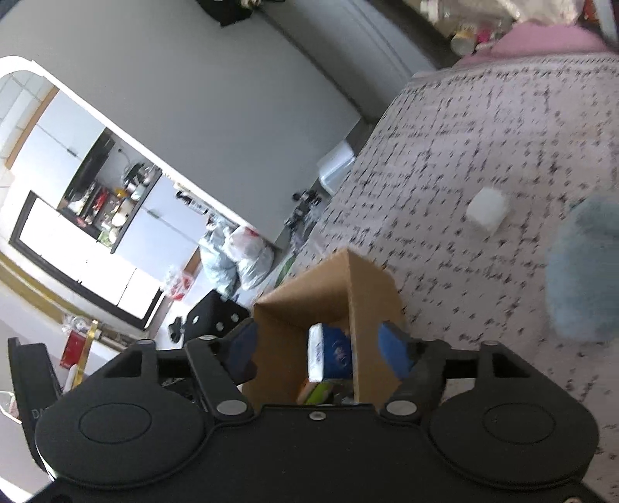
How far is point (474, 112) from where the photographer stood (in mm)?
357

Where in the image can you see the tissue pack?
(330, 354)

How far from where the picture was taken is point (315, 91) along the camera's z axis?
1.374 m

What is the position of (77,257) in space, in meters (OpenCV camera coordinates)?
(-2.382, 0.019, 2.141)

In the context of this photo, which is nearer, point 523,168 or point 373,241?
point 523,168

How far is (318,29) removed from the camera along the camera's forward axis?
1.067m

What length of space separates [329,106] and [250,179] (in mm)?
604

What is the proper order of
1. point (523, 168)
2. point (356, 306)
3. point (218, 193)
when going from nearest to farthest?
1. point (356, 306)
2. point (523, 168)
3. point (218, 193)

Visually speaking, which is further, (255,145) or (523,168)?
(255,145)

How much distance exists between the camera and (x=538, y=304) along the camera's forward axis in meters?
0.190

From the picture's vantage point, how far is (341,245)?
430mm

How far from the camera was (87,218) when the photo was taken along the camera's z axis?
2092 mm

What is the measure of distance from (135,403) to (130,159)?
115.16 inches

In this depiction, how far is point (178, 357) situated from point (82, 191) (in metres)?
2.888

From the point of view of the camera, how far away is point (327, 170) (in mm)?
1326

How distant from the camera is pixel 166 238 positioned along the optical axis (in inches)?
87.92

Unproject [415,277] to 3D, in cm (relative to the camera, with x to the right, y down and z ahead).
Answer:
(11.1, 2.5, 31.6)

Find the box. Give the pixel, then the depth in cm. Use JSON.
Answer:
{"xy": [309, 306], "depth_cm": 34.3}

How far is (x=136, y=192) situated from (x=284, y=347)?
2323mm

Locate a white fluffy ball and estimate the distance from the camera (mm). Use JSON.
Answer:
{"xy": [485, 209], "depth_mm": 262}
